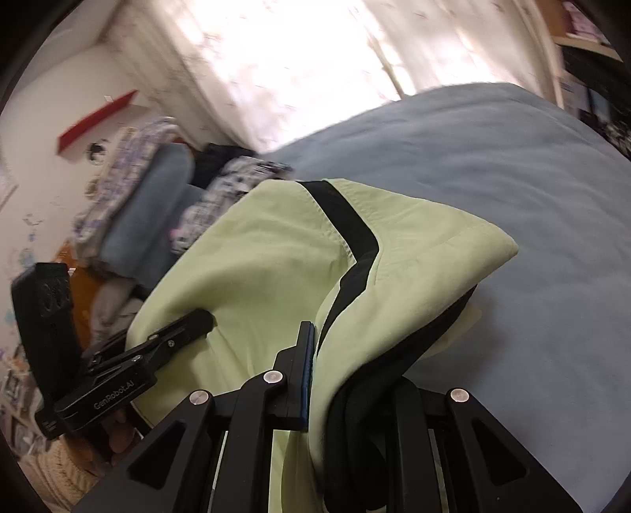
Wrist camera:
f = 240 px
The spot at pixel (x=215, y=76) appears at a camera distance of 42.5 inches.
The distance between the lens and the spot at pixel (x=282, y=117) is 50.4 inches.
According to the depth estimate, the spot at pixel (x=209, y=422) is 2.3 inches from the camera.
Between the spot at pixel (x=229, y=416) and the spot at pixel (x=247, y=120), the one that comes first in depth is the spot at pixel (x=229, y=416).
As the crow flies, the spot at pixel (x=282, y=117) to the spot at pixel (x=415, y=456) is 63.1 inches.
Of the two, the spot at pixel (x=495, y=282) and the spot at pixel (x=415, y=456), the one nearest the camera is the spot at pixel (x=415, y=456).
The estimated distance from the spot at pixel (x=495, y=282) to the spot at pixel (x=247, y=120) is 63.6 inches.
